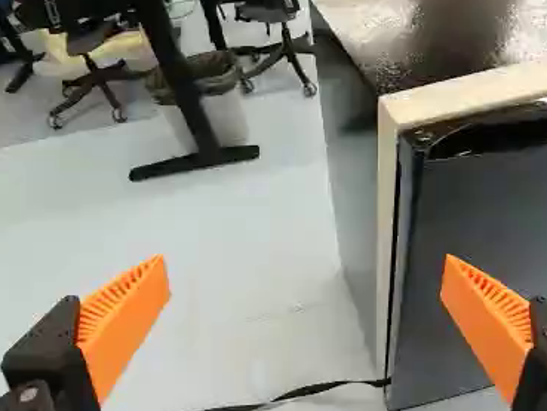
Question: Could you estimate how far pixel (328, 25) is from the camera? Round it. Answer in a sentence.
Answer: The camera is separated from pixel (328, 25) by 18in.

Question: Say the depth of pixel (451, 214). Round it. Answer in a sentence.
Answer: Pixel (451, 214) has a depth from the camera of 13in.

Question: How much is the distance from pixel (451, 214) to pixel (328, 25)? Round it. Answer in a sentence.
Answer: Measured point to point, pixel (451, 214) and pixel (328, 25) are 12in apart.

Question: Depth to pixel (146, 356), please. Round it. Answer in a sentence.
Answer: Looking through the camera, pixel (146, 356) is about 40in away.

Question: Could you estimate how far pixel (492, 67) is from the camera? Round it. Answer in a sentence.
Answer: Along the camera's viewing axis, pixel (492, 67) is 12in out.

Question: Range to pixel (266, 276)? Round it. Answer in a sentence.
Answer: The distance from the camera to pixel (266, 276) is 44in.

Question: Estimate depth: pixel (249, 313). Round it. Answer in a sentence.
Answer: Relative to the camera, pixel (249, 313) sits at a depth of 41in.

Question: How far apart are pixel (492, 67) and pixel (266, 276) in real space, point to point? Round it. Answer in a sentence.
Answer: The direct distance between pixel (492, 67) and pixel (266, 276) works out to 35in.

